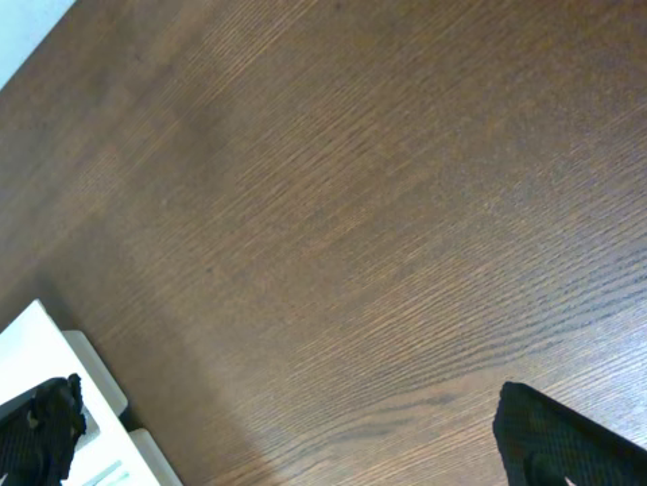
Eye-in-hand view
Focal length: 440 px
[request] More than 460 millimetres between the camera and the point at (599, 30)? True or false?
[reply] false
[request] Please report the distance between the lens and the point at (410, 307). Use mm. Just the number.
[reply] 303
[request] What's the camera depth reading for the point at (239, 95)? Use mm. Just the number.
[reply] 318
